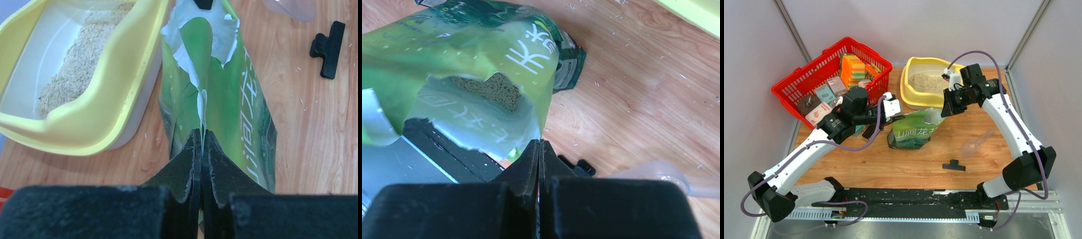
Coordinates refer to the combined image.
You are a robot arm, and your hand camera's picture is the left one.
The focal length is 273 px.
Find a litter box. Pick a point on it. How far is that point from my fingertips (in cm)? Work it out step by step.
Where the fingertips would meet: pixel (202, 136), depth: about 14.9 cm
Litter box: pixel (129, 58), depth: about 40.3 cm
Ahead = object depth - fingertip depth = 40.3 - 14.9 = 25.4 cm
Right of the fingertips: about -11.1 cm
Down from the fingertips: about -8.6 cm
Total distance = sqrt(ahead^2 + right^2 + down^2) = sqrt(25.4^2 + (-11.1)^2 + (-8.6)^2) = 29.0 cm
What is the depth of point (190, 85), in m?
0.16
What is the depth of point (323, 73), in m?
0.42
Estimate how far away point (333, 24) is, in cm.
44.2
